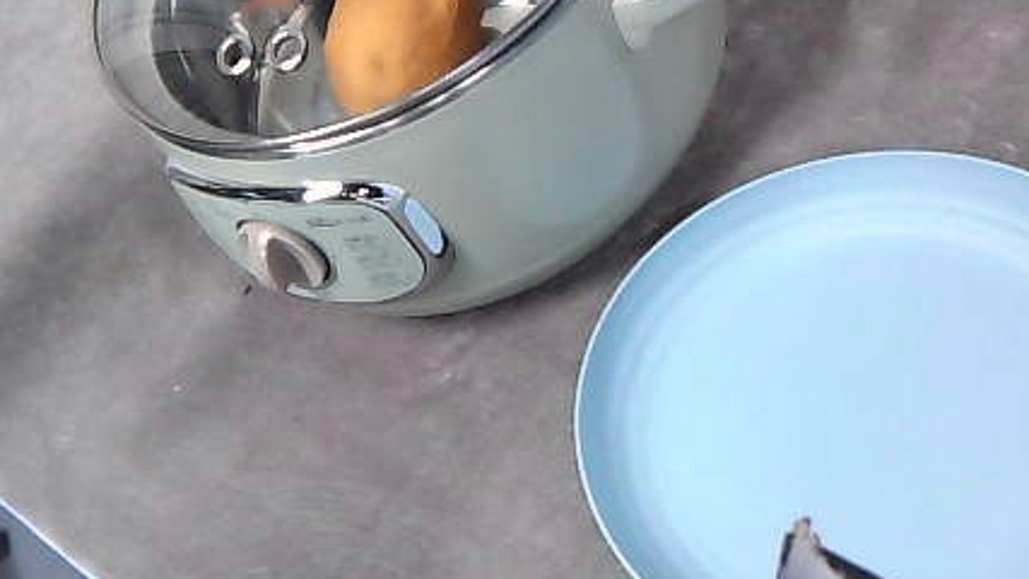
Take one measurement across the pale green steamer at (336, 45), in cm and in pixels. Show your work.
Actual span ≈ 25.5 cm
Opposite edges: (95, 45), (724, 45)
Span in the image = 724 - 95 = 629 px
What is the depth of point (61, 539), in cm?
51.7
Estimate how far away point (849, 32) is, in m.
0.467
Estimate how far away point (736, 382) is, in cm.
41.0
